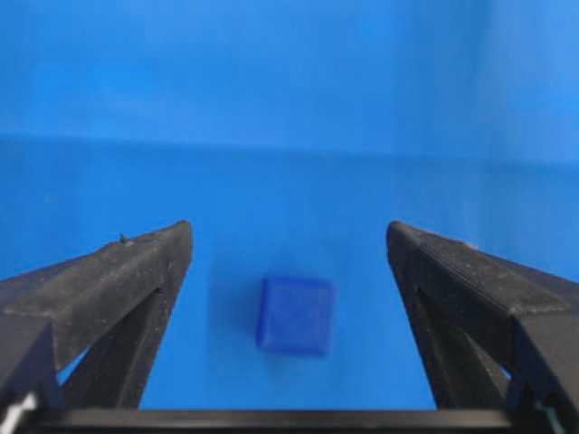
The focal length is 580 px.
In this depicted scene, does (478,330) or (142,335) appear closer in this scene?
(478,330)

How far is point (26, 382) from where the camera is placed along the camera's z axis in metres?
0.090

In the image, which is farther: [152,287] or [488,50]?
[488,50]

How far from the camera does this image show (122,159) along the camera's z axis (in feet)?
1.133

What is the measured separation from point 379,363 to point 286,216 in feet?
0.341

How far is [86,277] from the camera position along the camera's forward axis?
0.367 feet

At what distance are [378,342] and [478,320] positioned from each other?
0.250 m

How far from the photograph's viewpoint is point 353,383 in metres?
0.342

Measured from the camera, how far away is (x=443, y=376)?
125 mm

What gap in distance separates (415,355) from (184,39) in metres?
0.238

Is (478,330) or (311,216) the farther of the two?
(311,216)

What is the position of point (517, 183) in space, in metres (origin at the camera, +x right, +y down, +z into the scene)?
(0.146, -0.019, 0.355)

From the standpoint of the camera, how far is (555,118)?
1.175 feet

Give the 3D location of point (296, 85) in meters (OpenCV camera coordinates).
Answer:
(0.010, -0.078, 0.352)

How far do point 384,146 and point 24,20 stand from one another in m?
0.233

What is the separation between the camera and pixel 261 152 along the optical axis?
0.349 meters

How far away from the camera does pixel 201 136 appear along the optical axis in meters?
0.348

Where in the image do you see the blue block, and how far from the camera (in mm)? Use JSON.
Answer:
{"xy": [295, 314], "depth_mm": 309}
